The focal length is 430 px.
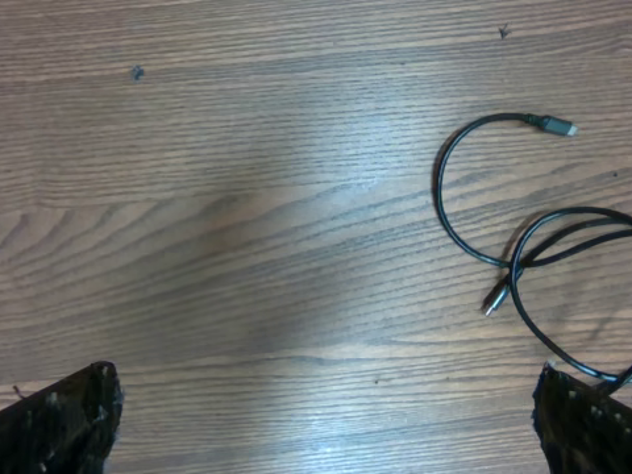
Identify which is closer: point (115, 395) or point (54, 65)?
point (115, 395)

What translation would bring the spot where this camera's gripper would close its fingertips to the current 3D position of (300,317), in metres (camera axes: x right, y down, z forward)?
(-0.014, 0.027, 0.226)

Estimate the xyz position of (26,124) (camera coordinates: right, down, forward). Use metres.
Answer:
(-0.200, -0.078, 0.303)

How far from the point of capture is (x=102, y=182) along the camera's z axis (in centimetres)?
30.8

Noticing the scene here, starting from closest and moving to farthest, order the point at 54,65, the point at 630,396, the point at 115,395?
the point at 115,395 → the point at 54,65 → the point at 630,396

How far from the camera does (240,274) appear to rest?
1.040 ft

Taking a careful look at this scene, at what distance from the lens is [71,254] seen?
312 mm

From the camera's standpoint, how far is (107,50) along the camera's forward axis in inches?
11.80

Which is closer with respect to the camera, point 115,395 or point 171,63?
point 115,395

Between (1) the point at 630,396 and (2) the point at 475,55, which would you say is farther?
(1) the point at 630,396

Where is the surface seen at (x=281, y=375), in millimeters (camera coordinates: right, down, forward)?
(-26, 105, 325)

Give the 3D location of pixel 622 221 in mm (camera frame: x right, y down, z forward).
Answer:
(238, -12, 320)

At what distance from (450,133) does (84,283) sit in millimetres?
288

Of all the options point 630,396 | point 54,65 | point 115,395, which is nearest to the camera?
point 115,395

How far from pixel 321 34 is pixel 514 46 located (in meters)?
0.14

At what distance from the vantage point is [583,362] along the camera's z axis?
33.1 centimetres

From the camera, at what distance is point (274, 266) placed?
31.7 cm

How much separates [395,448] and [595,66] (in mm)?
330

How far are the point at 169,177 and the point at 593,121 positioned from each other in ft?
1.04

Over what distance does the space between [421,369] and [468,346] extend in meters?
0.04

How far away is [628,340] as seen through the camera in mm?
330

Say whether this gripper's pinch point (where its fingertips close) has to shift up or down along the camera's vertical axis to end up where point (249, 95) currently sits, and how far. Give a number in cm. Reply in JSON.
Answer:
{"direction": "up", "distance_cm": 13.4}

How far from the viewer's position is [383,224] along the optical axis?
316 millimetres

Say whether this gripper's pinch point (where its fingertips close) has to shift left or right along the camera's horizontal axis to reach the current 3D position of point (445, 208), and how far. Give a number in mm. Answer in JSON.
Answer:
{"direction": "right", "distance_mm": 94}

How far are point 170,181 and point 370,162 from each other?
5.67 inches

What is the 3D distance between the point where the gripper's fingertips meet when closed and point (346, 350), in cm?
23.6

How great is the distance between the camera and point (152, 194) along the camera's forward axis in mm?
310
